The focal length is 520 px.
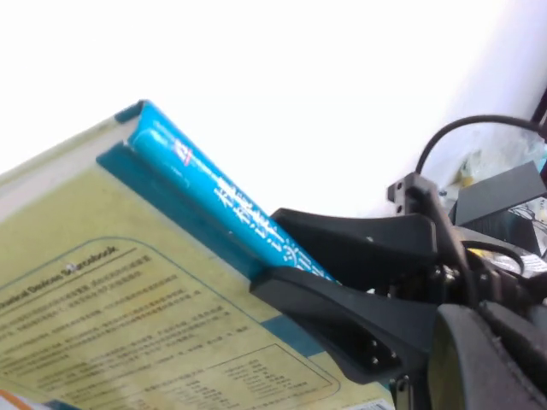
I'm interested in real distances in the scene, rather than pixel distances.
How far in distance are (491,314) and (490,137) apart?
1555 mm

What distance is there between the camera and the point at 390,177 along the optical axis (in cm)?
110.3

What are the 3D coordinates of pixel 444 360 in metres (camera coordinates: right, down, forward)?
(0.034, 0.030, 0.106)

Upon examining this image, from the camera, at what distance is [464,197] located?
142.6 centimetres

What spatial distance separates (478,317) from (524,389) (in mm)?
26

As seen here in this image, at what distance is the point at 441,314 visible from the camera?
0.111 metres

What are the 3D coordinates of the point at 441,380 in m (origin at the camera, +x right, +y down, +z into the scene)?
(0.034, 0.035, 0.108)

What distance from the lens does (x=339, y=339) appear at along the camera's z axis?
203 mm

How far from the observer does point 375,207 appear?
112.8 centimetres

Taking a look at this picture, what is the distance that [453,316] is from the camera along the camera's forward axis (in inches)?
4.18

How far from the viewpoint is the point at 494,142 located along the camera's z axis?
1529 millimetres

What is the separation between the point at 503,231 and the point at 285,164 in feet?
2.794

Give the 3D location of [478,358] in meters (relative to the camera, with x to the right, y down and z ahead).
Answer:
(0.035, 0.025, 0.089)

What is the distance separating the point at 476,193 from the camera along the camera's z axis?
1.406m

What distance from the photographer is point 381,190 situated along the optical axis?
1105mm
